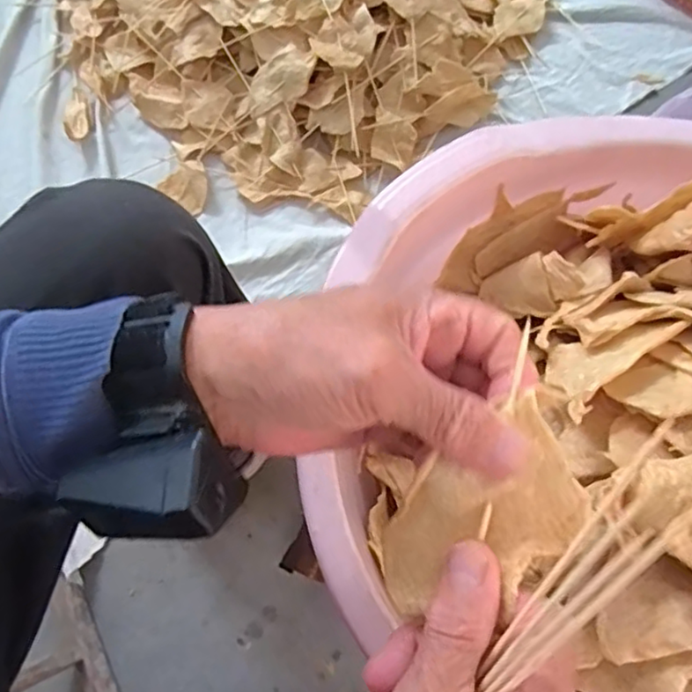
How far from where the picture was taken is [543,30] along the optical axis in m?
0.962

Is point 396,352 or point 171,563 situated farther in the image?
point 171,563

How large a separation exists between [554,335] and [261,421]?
0.750 ft

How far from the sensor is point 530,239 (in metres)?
0.437

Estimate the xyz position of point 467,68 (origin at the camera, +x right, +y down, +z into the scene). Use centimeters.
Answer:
(16.8, -38.9, 89.6)

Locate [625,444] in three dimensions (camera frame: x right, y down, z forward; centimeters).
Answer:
(13.7, 4.8, 32.8)

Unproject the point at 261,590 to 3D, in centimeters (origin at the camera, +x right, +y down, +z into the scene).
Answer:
(-9.4, 26.8, 71.8)

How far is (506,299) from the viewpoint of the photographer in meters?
0.424

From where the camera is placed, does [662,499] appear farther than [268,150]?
No

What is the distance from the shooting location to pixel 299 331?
0.235m

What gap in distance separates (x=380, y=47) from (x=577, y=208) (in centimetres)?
53.6

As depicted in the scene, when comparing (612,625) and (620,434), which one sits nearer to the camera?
(612,625)

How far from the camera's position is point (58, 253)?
0.333 metres

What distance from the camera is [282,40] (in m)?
0.864

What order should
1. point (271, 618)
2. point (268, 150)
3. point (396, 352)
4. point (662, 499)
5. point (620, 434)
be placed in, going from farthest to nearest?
point (268, 150), point (271, 618), point (620, 434), point (662, 499), point (396, 352)

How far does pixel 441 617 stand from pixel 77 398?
157mm

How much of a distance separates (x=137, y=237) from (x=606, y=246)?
0.946 feet

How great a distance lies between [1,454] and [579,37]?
3.254 feet

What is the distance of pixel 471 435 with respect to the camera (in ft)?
0.770

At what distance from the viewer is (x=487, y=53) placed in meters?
0.915

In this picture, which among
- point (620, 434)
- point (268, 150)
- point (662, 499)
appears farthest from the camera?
point (268, 150)

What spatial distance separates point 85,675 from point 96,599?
76 mm

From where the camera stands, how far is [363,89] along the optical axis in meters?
0.856
